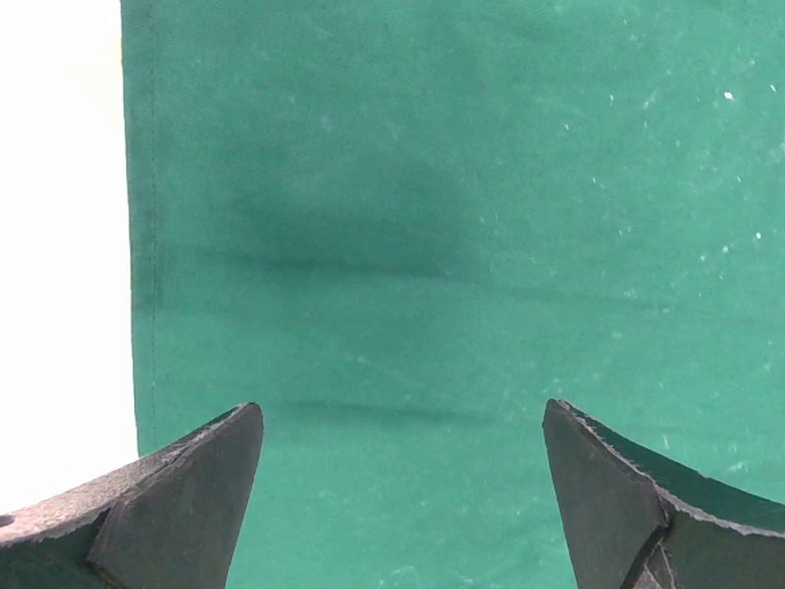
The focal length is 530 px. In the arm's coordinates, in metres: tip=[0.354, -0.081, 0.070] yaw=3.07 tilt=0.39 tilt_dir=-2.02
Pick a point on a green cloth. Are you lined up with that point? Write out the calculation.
Green cloth: pixel (431, 215)
Where the gripper would land: (387, 320)
Gap right in the picture: about 0.016 m
Gap up in the picture: about 0.039 m
Picture right, in the arm's axes = (cos(yaw), sin(yaw)) = (cos(3.07), sin(3.07)) = (-0.997, 0.072)
Picture up, in the arm's axes = (-sin(yaw), cos(yaw)) = (-0.072, -0.997)
Move = gap right * picture right + gap up * picture up = 0.016 * (-0.997, 0.072) + 0.039 * (-0.072, -0.997) = (-0.019, -0.038) m
New position = tip + move = (0.354, -0.081) + (-0.019, -0.038) = (0.335, -0.119) m
Length of the move = sqrt((-0.019)^2 + (-0.038)^2) = 0.042 m
Lined up (within 0.02 m)? 0.042 >= 0.02, so no
